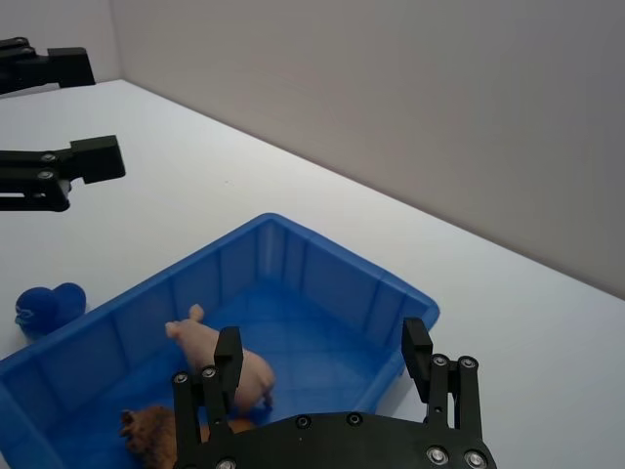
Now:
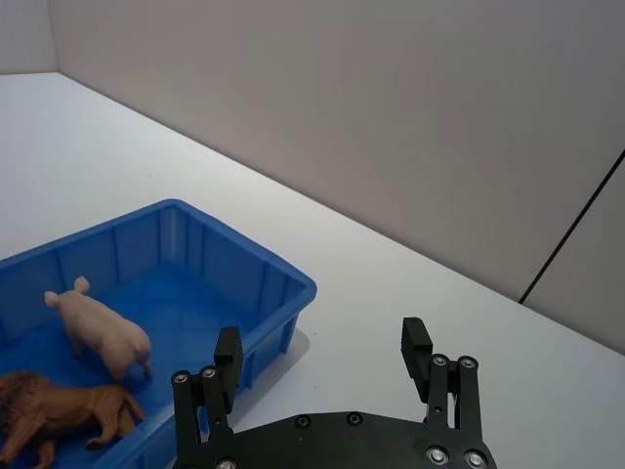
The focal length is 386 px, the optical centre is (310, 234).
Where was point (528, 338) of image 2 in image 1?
out of view
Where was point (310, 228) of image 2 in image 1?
[398, 230]
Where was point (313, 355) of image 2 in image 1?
hidden
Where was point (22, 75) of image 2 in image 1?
[95, 87]
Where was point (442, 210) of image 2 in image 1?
[548, 207]
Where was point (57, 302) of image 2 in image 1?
[177, 333]
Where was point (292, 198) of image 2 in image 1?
[374, 198]
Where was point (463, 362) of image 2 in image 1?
on the gripper
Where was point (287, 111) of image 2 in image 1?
[366, 107]
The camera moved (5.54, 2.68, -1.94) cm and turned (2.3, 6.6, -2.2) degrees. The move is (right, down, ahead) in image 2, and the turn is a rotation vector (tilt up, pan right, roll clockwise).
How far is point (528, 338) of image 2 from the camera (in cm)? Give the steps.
Match in image 1: out of view, so can't triangulate
Depth by eye ≈ 42.5 cm
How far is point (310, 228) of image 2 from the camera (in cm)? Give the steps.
Match in image 1: (398, 230)
Lens distortion: small
Without the rotation = (398, 230) rotated by (-2.3, -6.6, 2.2) degrees = (352, 248)
Parallax in x = 352 - 310 = 42 px
Pixels from centre = 352 - 310 = 42 px
Depth = (focal length · move right - pixels from centre · move ahead) / parallax = (386 · 5.54 - 42 · (-1.94)) / 42 = (2138.44 - (-81.48)) / 42 = 2219.92 / 42 = 52.9 cm
